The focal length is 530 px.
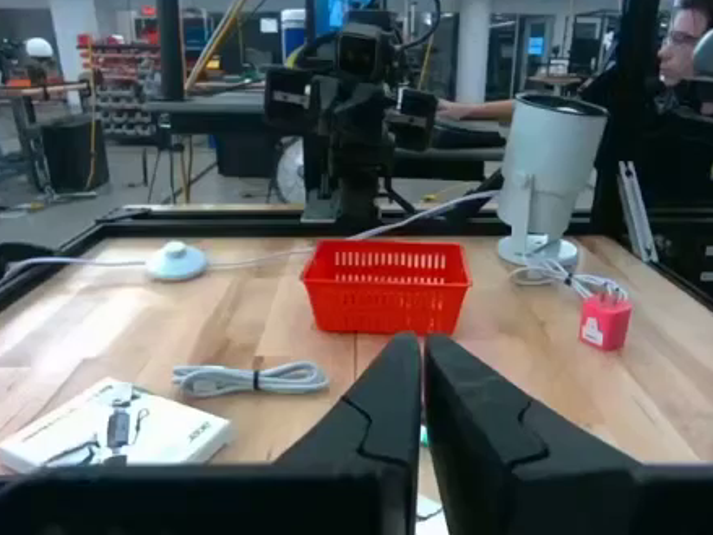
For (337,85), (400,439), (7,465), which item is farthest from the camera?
(337,85)

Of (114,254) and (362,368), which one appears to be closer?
(362,368)

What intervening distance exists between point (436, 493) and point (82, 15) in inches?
176.81

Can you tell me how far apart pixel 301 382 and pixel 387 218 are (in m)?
0.416

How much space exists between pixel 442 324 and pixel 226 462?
233 millimetres

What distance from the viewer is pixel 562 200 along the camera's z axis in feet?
2.084

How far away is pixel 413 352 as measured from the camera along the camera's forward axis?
93 mm

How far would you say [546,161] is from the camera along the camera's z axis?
1.999 ft

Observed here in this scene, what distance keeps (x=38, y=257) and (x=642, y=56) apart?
0.796 metres

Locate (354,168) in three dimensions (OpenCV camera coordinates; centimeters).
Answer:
(-0.2, -13.9, 73.7)

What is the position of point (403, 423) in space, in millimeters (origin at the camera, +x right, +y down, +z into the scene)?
(6, 20, 67)

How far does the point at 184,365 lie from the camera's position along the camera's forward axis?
466 mm

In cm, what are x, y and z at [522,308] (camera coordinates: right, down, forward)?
(17.8, 4.4, 56.0)

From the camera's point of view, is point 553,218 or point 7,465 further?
point 553,218

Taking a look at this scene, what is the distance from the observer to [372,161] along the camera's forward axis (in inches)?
28.70

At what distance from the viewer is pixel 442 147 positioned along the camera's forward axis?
1.080m

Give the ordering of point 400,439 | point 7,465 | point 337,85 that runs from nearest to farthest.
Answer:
point 400,439, point 7,465, point 337,85

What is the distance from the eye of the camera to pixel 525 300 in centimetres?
57.7

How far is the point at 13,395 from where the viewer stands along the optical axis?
0.429m

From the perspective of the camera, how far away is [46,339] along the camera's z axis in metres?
0.511

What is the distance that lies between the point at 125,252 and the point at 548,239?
55.6 cm

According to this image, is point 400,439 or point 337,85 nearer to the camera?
point 400,439

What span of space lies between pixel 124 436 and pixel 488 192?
1.852 ft
